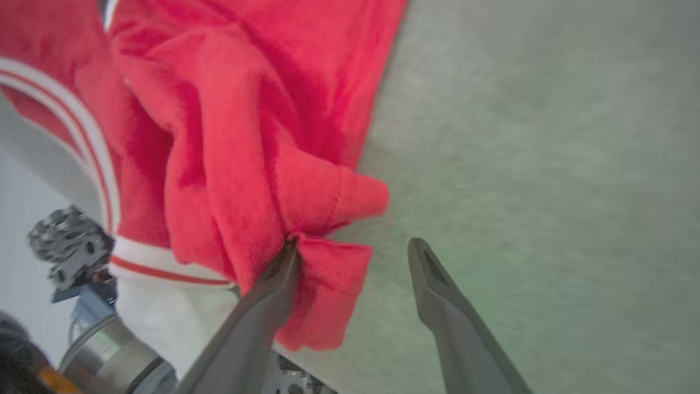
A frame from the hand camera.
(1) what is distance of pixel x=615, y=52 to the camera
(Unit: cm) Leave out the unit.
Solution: 10.5
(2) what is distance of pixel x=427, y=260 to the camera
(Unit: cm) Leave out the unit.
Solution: 9.3
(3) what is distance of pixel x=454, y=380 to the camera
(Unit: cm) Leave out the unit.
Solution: 6.6
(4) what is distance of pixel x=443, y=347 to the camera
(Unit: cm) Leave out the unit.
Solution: 7.3
